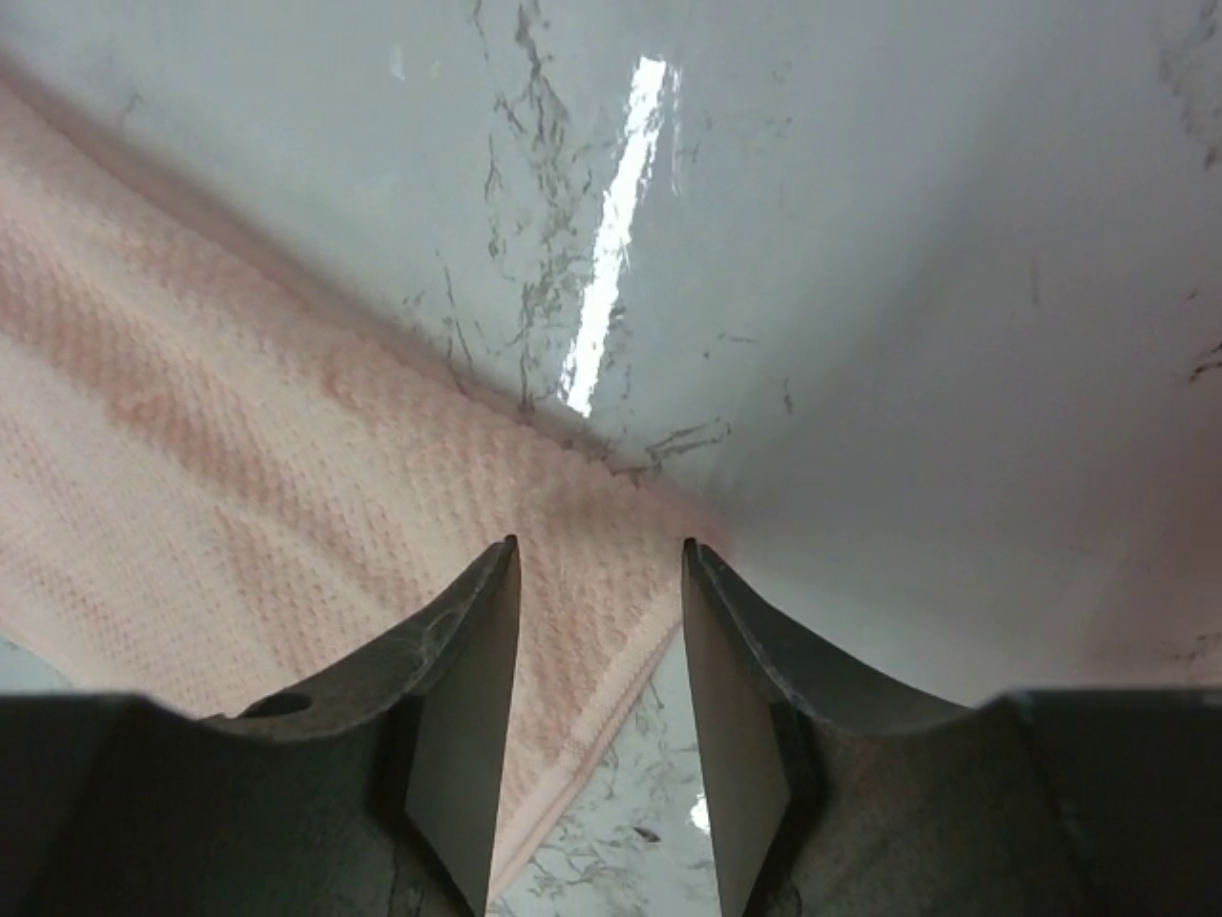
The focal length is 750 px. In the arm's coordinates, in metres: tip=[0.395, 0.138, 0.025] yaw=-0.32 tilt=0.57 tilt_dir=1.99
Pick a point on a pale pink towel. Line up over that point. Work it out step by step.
Pale pink towel: pixel (235, 486)
Spot straight below the gripper: (623, 531)
Gap right in the image: about -0.112 m
Gap up in the image: about -0.010 m (measured parallel to the ground, though from here the point appears above the landing spot)
Image right, in the arm's axes = (cos(yaw), sin(yaw)) = (cos(-0.32), sin(-0.32)) = (0.949, -0.315)
Image up, in the arm's axes = (-sin(yaw), cos(yaw)) = (0.315, 0.949)
Move = gap right * image right + gap up * image up = -0.112 * (0.949, -0.315) + (-0.010) * (0.315, 0.949) = (-0.109, 0.026) m
New position = tip + move = (0.395, 0.138) + (-0.109, 0.026) = (0.286, 0.164) m
Length of the move = sqrt((-0.109)^2 + 0.026^2) = 0.112 m
Lined up to begin with (within 0.02 m)? 0.112 >= 0.02, so no
